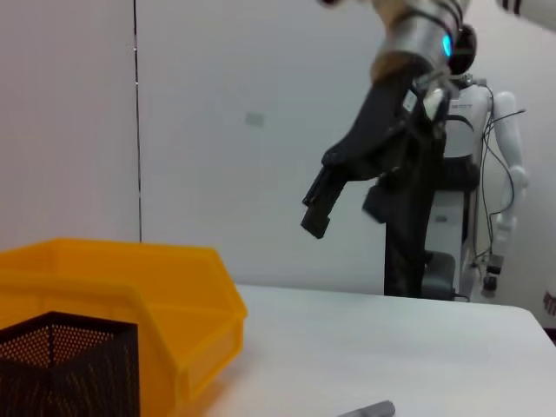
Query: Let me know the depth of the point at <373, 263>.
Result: about 80.4 centimeters
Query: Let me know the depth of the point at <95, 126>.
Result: about 75.2 centimeters
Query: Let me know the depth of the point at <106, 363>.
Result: about 29.7 centimeters
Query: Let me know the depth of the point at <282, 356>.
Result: about 55.6 centimeters
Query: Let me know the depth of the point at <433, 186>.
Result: about 148.9 centimeters
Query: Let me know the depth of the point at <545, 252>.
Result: about 245.6 centimeters
